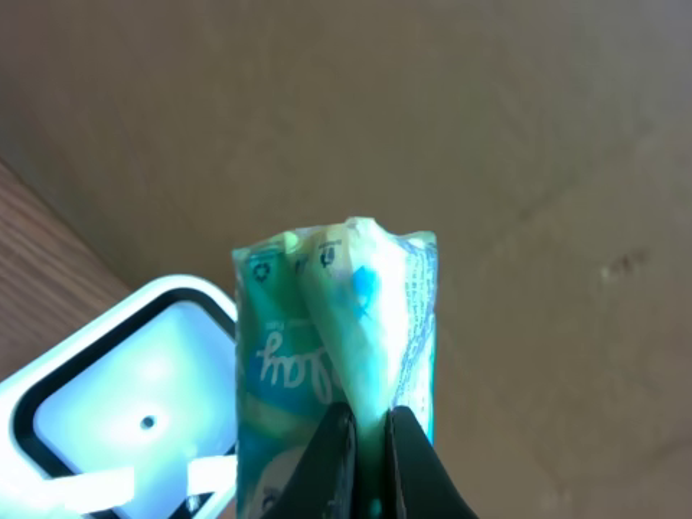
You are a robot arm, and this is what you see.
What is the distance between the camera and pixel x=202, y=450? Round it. The camera is 18 cm from pixel x=202, y=450.
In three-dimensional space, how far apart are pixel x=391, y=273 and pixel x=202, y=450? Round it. Looks like 13 cm.
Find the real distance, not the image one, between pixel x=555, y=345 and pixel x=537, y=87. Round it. Around 12 cm, point to point.
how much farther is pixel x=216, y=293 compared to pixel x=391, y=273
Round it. Roughly 11 cm farther from the camera.
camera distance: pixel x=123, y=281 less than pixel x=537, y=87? No.
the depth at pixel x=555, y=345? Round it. Approximately 22 cm.
